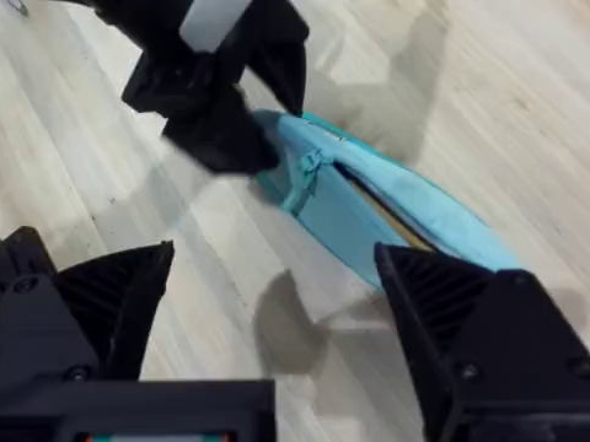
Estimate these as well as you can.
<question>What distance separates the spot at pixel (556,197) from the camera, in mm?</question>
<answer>The camera is 358 mm from the spot at pixel (556,197).</answer>
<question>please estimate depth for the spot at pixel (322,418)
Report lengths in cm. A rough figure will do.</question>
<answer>I'd say 37 cm.</answer>
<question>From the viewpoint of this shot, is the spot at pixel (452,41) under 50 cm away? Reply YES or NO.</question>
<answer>YES</answer>
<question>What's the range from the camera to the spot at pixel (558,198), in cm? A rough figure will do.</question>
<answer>About 36 cm from the camera.</answer>
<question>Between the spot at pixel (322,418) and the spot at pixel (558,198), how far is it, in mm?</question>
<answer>That's roughly 254 mm.</answer>
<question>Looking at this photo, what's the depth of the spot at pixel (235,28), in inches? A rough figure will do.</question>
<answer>It's roughly 10 in from the lens.</answer>
